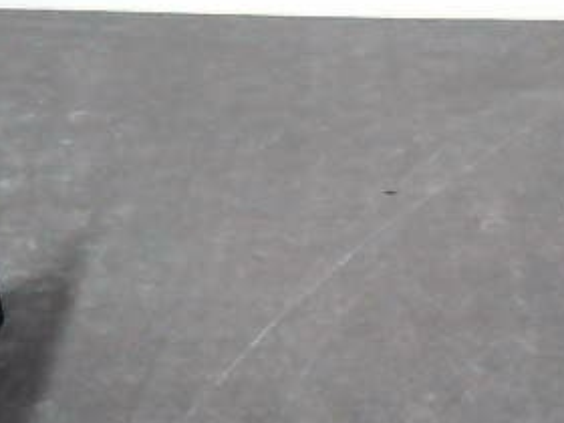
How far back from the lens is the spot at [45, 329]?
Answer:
0.357m.
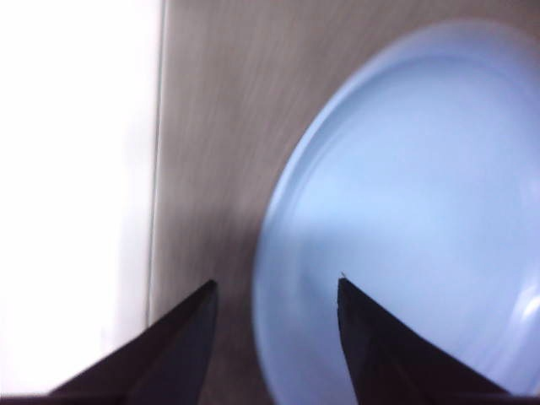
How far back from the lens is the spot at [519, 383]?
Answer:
0.209m.
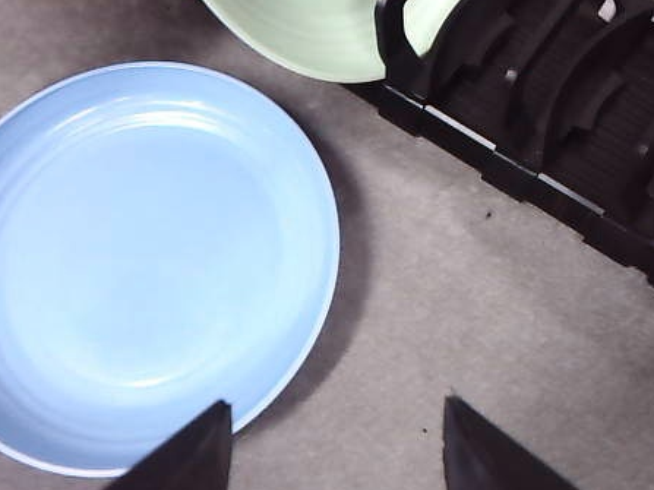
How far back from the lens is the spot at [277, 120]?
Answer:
0.323m.
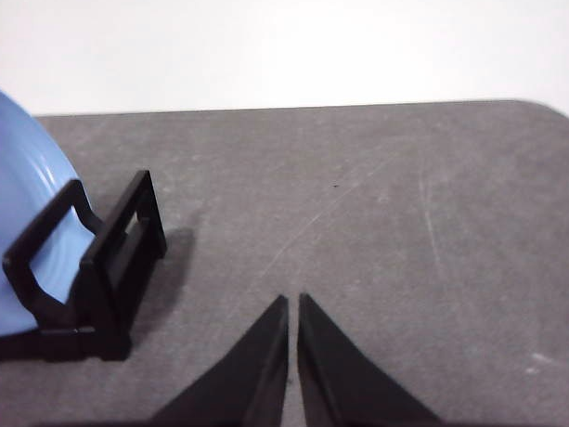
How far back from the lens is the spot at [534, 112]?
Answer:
0.652m.
